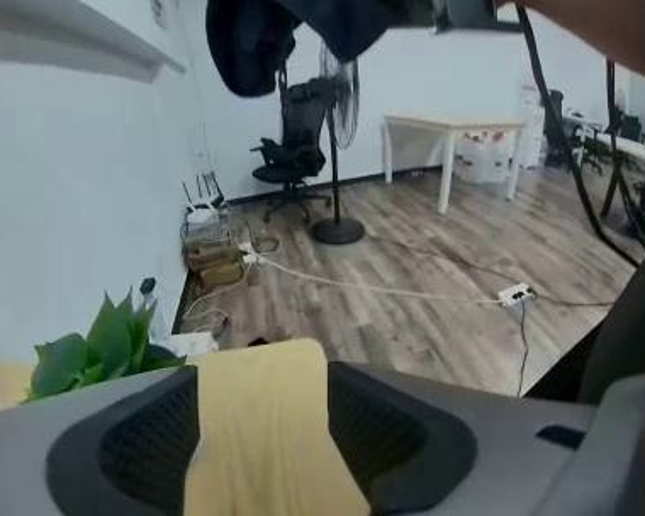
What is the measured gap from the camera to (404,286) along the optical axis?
143.9cm

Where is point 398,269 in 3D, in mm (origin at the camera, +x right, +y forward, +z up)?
(452, 1553, -67)

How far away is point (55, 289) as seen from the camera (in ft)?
1.411

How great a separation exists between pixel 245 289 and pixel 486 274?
1442 mm

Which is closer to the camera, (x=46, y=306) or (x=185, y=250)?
(x=46, y=306)

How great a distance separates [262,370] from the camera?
0.941ft

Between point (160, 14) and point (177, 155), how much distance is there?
1024 millimetres

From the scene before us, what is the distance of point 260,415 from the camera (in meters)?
0.244

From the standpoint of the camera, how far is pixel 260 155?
87.79 inches

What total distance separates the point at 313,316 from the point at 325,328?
0.320ft

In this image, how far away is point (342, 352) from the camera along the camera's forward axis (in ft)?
3.733

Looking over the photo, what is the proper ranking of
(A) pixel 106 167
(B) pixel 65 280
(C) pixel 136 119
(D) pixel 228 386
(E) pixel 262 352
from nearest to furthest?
(D) pixel 228 386 → (E) pixel 262 352 → (B) pixel 65 280 → (A) pixel 106 167 → (C) pixel 136 119

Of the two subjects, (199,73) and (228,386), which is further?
(199,73)

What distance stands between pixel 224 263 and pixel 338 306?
0.735 m

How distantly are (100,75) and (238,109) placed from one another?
143.4 cm

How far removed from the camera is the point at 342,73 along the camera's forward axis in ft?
4.501

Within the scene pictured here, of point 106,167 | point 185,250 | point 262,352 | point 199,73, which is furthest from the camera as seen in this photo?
point 199,73

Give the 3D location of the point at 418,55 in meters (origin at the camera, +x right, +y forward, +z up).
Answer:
(1.048, 2.122, 1.954)

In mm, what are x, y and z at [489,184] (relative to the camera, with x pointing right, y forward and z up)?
(1791, 2529, 740)

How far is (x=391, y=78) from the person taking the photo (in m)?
2.192

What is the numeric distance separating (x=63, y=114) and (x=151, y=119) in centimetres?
86.1

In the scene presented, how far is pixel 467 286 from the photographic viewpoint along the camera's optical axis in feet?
4.601

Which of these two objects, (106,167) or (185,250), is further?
(185,250)
